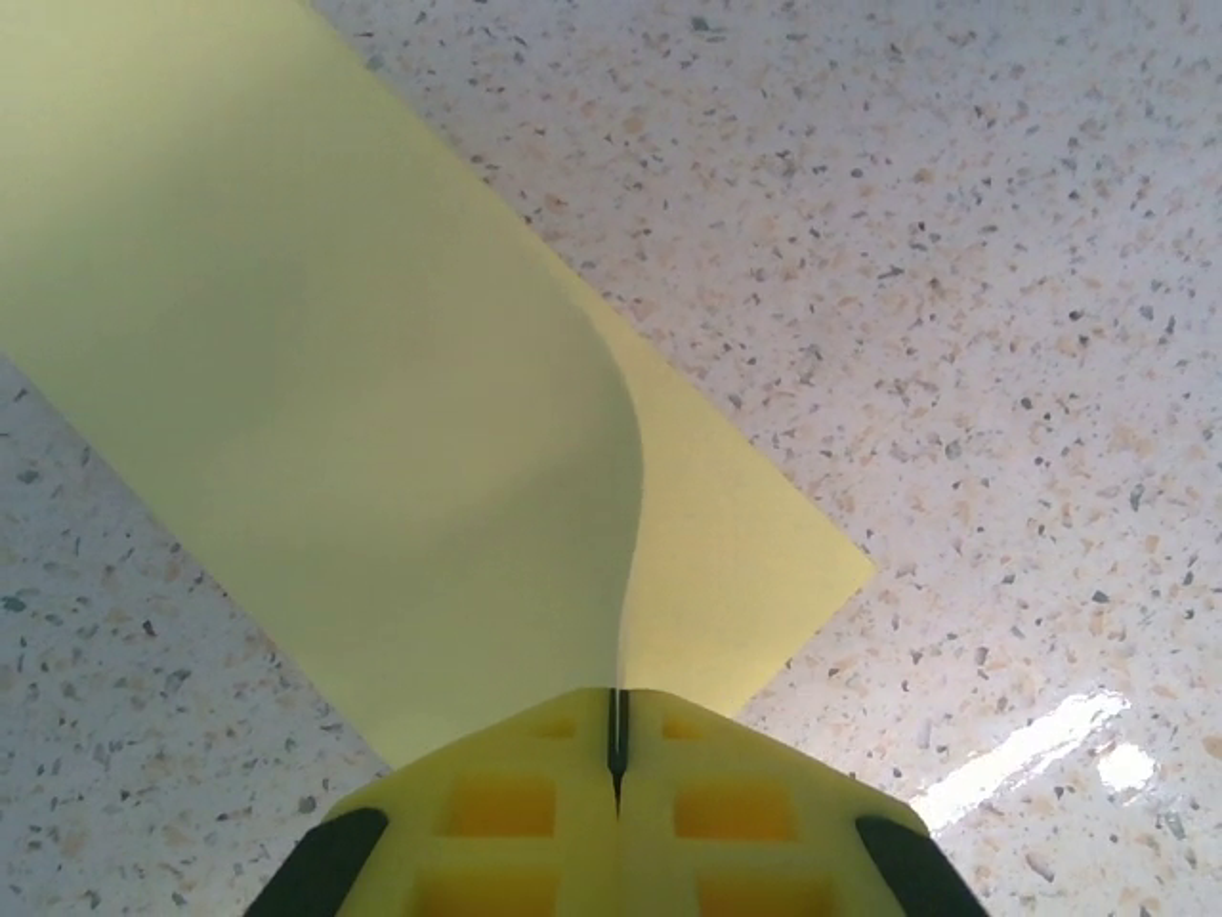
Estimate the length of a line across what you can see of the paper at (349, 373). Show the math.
True size ≈ 9.7 cm
Edges: (182, 541), (510, 213)
Size in pixels = √((510 - 182)² + (541 - 213)²) = 464 px
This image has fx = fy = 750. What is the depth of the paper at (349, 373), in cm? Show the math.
Distance from the camera = focal length · true size / size in pixels = 750 · 9.7 / 464 = 15.7 cm
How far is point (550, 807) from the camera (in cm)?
6.8
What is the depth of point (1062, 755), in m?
0.142
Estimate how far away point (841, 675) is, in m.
0.145
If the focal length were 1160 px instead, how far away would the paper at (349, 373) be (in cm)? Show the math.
Distance from the camera = focal length · true size / size in pixels = 1160 · 9.7 / 464 = 24.2 cm
